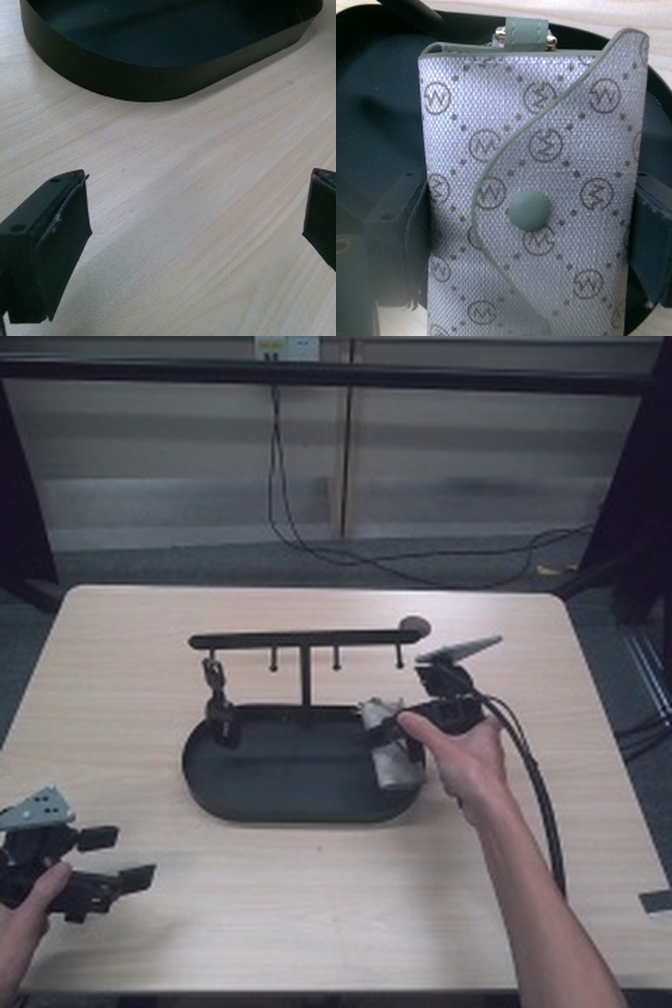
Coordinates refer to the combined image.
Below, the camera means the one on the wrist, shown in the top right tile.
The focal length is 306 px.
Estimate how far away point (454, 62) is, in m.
0.073
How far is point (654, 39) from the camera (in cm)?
14.4
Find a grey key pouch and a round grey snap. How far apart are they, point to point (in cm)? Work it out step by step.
Grey key pouch: at (535, 182), depth ≈ 7.6 cm
Round grey snap: at (529, 210), depth ≈ 7.6 cm
Difference across the image ≈ 0.7 cm
Depth difference = 7.6 - 7.6 = 0.0 cm
Distance = √(difference across the image² + depth difference²) = √(0.7² + 0.0²) = 0.7 cm
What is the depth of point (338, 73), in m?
0.261
